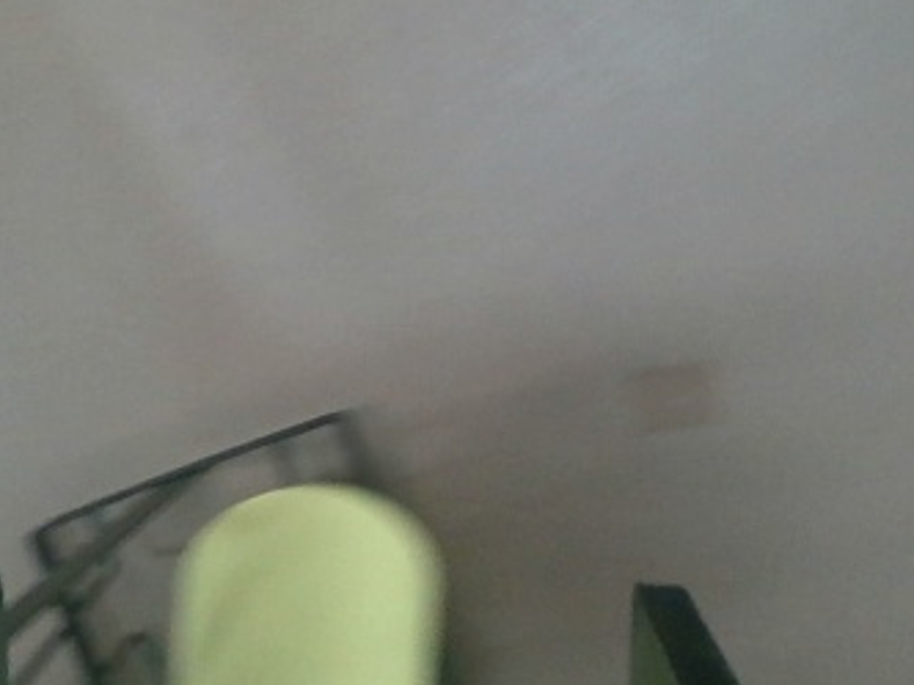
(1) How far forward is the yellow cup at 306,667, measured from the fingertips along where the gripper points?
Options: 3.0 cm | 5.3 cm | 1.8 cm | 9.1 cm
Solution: 9.1 cm
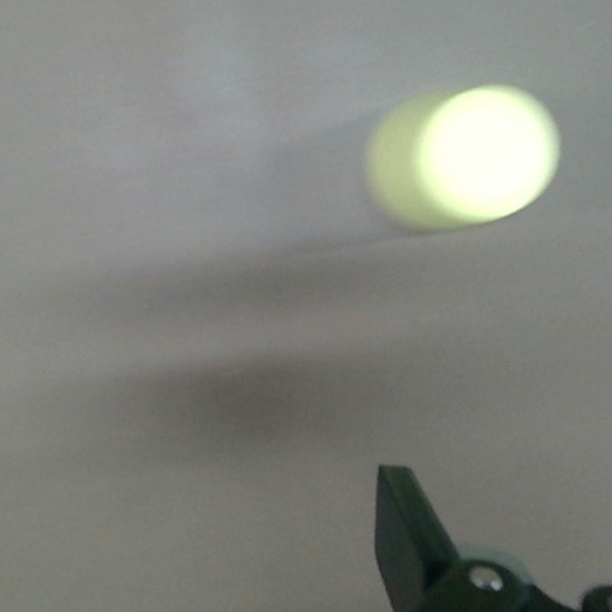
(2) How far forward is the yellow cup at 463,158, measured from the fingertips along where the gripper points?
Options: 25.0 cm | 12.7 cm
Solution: 12.7 cm
